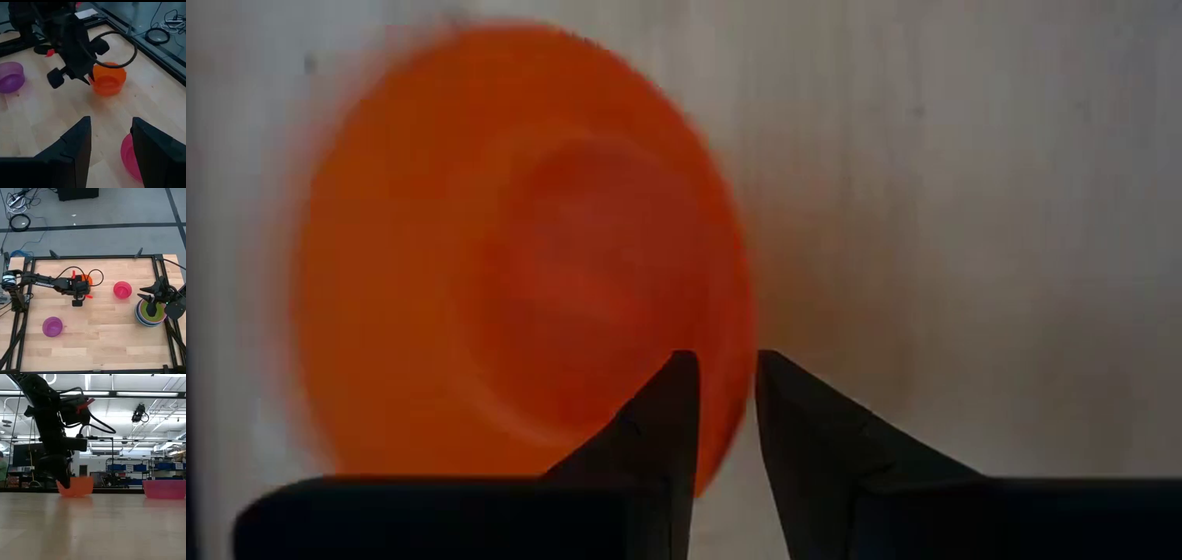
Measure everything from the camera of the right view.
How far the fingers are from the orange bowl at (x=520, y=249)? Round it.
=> The fingertips are 8 centimeters from the orange bowl at (x=520, y=249).
